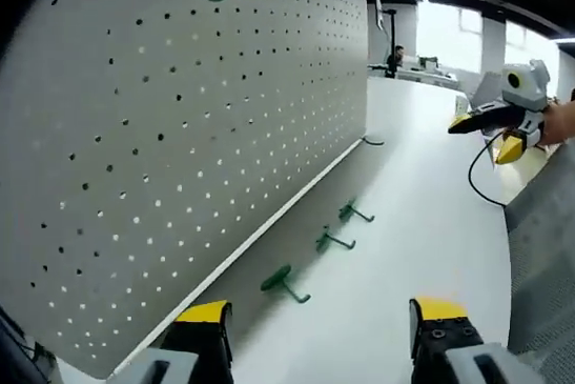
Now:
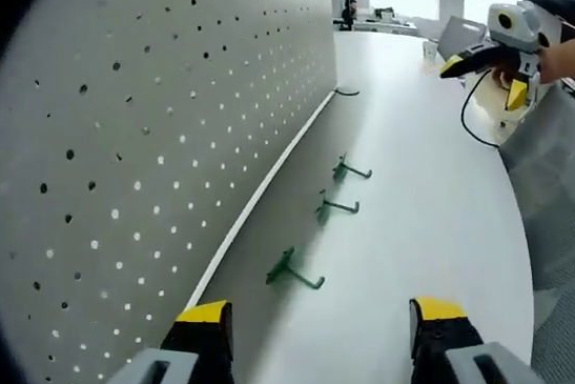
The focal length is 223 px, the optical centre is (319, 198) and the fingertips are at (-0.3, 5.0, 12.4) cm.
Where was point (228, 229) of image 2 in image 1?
[228, 254]
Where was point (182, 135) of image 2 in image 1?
[200, 170]
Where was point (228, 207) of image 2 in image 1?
[231, 236]
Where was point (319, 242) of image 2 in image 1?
[313, 267]
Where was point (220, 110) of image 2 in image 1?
[238, 154]
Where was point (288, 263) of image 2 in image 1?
[284, 278]
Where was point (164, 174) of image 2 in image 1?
[183, 198]
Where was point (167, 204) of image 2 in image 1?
[179, 223]
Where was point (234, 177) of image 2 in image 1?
[242, 212]
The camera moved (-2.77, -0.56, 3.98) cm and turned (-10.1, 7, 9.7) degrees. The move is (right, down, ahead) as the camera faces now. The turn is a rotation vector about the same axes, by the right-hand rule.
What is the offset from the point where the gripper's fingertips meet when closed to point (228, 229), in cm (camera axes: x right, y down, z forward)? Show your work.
Match in image 1: (228, 254)
Lens distortion: too large to triangulate
Estimated depth ~ 22.7 cm
Right of the camera ~ -9.8 cm
Down from the camera ~ 3.4 cm
Offset = (right, down, depth) - fingertips = (-9.8, 3.4, 22.7) - (-0.3, 5.0, 12.4) = (-9.5, -1.6, 10.3) cm
Would closing now pinch that exact spot? no
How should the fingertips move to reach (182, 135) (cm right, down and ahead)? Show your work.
Match in image 1: (200, 170)
Lens distortion: too large to triangulate
Estimated depth ~ 14.3 cm
Right of the camera ~ -10.5 cm
Down from the camera ~ -4.9 cm
Offset = (right, down, depth) - fingertips = (-10.5, -4.9, 14.3) - (-0.3, 5.0, 12.4) = (-10.2, -9.9, 1.9) cm
Would closing now pinch that exact spot? no
